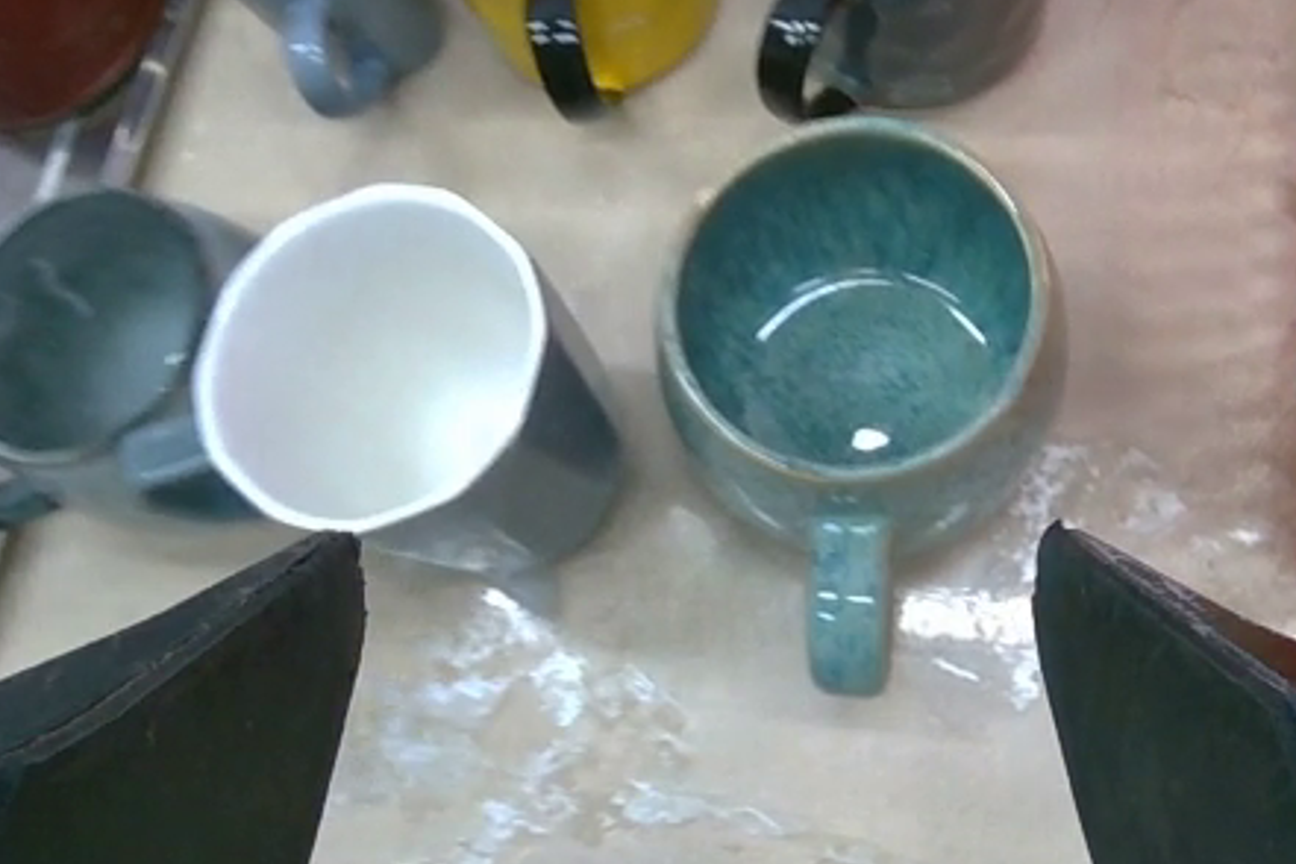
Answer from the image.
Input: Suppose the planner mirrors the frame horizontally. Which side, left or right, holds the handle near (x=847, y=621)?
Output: left
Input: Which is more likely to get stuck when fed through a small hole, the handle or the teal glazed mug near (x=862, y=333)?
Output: the teal glazed mug
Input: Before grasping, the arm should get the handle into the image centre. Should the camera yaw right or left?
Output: right
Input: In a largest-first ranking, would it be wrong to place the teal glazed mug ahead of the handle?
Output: no
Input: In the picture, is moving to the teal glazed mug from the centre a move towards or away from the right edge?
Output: towards
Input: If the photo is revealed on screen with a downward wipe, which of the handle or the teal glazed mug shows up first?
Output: the teal glazed mug
